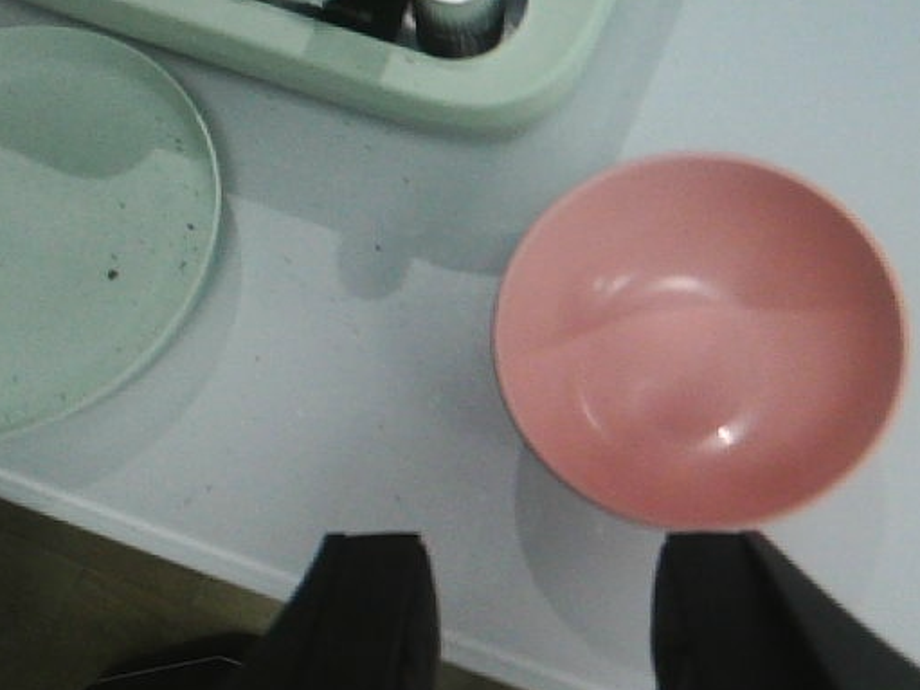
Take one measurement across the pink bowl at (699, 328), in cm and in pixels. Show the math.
Physical size ≈ 13.5 cm
Edges: (494, 342), (904, 342)
Apparent size = 904 - 494 = 410 px
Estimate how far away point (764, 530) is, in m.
0.33
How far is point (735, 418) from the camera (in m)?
0.33
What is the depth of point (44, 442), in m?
0.35
